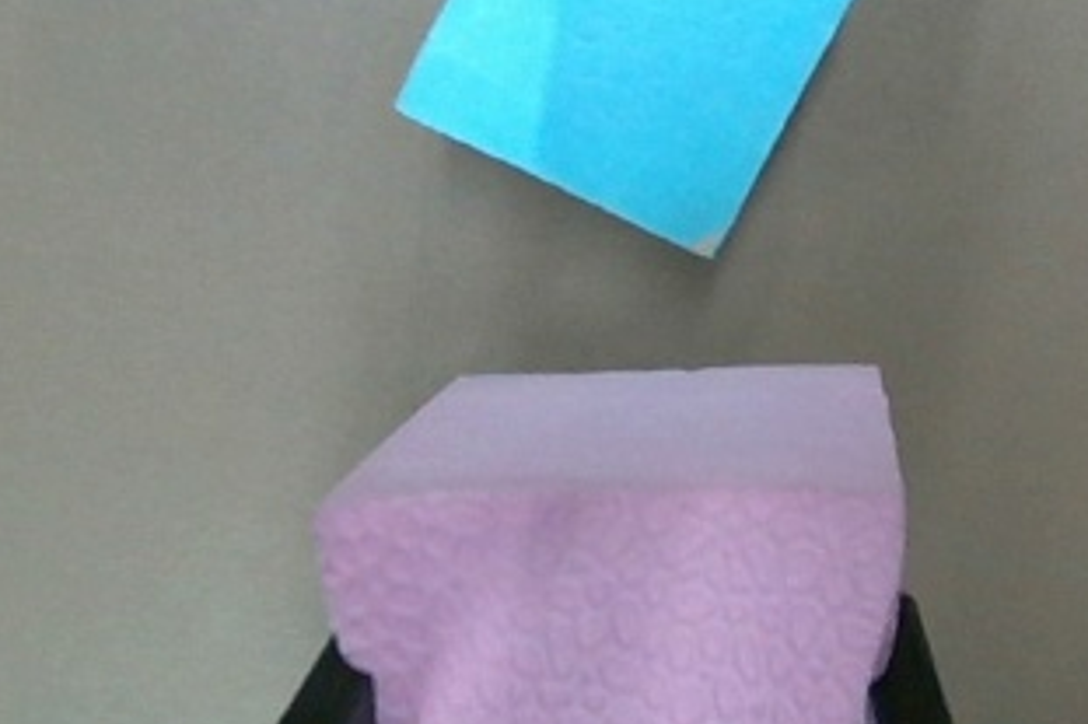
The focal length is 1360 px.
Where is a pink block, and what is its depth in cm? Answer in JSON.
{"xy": [617, 585], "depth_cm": 13.6}
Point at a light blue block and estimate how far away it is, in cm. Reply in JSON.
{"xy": [638, 19], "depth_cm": 21.9}
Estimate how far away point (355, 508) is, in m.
0.137
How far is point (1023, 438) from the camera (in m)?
0.302
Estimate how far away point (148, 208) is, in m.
0.274
